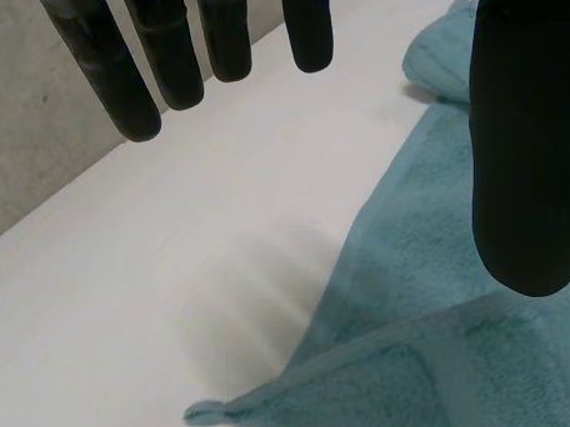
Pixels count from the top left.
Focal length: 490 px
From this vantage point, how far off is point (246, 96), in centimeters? 59.9 cm
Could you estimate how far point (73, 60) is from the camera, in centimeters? 62.4 cm
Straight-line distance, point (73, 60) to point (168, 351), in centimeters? 43.3 cm
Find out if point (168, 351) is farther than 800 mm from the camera no
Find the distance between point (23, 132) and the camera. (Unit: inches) 24.4 in
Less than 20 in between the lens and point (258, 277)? yes
